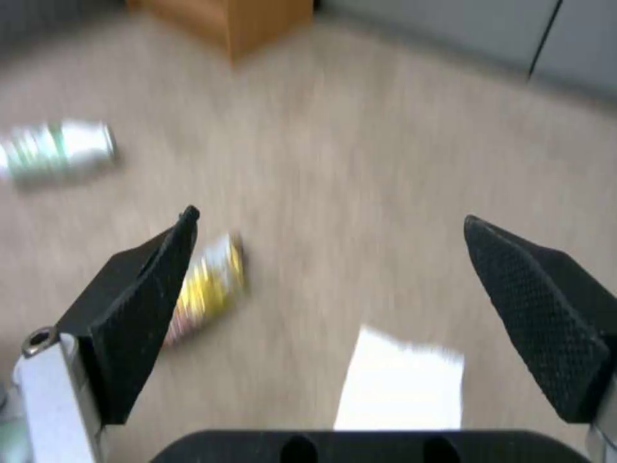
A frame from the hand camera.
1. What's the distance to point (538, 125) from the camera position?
560 millimeters
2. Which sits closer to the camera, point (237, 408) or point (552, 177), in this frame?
Point (237, 408)
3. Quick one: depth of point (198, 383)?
274 millimeters
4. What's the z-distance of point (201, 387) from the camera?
273 millimeters
